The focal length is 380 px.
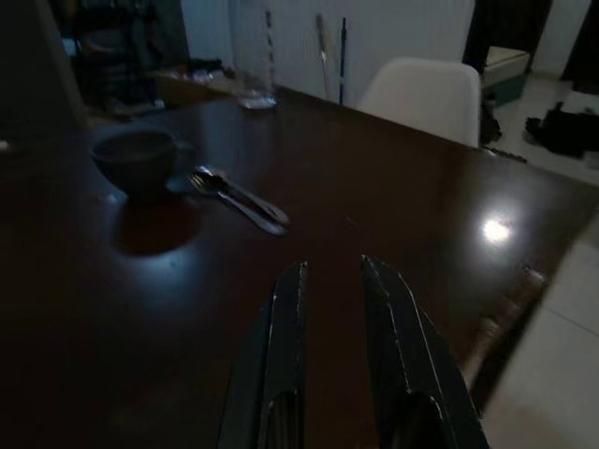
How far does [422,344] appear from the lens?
0.07 meters

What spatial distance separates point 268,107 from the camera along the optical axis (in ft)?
2.52

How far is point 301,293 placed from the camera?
0.299ft

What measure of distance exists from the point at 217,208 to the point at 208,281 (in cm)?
12.4

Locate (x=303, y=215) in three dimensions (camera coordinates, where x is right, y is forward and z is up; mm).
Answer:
(4, 431, 10)

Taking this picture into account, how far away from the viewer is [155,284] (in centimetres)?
34.4

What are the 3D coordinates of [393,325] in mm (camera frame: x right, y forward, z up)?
(19, 78, -21)

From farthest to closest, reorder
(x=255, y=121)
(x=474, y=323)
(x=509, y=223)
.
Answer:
(x=255, y=121)
(x=509, y=223)
(x=474, y=323)

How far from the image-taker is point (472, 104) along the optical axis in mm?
803

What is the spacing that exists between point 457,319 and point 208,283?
213 millimetres

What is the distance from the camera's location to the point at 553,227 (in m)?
0.40

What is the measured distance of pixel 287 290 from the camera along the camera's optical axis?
0.09 m

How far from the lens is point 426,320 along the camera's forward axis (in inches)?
3.15

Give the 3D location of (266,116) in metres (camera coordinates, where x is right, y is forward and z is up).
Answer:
(-0.065, 0.726, 0.205)

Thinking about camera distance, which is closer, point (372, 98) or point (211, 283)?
point (211, 283)

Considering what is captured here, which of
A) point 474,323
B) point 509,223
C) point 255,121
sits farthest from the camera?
point 255,121

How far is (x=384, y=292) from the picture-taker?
8.7 centimetres

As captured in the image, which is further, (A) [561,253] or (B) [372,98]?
(B) [372,98]

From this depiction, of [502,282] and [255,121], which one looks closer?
[502,282]

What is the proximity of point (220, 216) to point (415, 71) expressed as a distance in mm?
687

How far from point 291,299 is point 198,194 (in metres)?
0.41

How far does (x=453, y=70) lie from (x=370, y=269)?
0.89 meters

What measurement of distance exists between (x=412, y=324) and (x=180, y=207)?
16.12 inches
